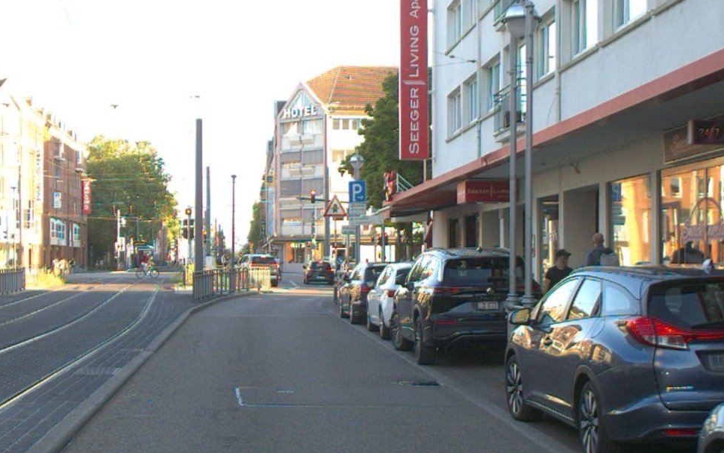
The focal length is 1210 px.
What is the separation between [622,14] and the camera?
23441 mm

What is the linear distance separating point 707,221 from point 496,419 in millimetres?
7840

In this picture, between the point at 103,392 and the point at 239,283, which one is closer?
the point at 103,392

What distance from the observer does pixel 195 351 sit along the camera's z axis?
20151mm

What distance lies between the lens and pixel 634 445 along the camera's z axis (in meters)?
8.96

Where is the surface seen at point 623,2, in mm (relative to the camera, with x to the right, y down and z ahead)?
(4937, -4039, 23392)

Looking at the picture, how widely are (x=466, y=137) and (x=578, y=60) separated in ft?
42.2

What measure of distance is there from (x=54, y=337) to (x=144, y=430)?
41.2 feet

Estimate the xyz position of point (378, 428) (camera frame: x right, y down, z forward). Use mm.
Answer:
(150, 1802, 11266)

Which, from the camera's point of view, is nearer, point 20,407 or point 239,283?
point 20,407

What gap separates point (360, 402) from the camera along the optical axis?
13.2 m

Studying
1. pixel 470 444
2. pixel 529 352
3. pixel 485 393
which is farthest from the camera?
pixel 485 393

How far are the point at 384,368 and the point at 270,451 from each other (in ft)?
26.0

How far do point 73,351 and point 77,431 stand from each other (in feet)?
29.5

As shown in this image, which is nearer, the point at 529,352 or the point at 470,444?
the point at 470,444

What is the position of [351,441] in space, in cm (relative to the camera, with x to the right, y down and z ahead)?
(-9, 176, 1035)

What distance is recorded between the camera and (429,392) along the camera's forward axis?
14262 mm

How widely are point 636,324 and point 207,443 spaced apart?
11.9 ft

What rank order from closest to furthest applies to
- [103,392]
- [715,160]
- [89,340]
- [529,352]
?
[529,352], [103,392], [715,160], [89,340]

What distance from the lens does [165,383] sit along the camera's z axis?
14.9 metres

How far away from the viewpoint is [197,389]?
1435cm

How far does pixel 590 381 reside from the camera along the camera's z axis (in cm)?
963

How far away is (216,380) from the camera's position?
1524 centimetres
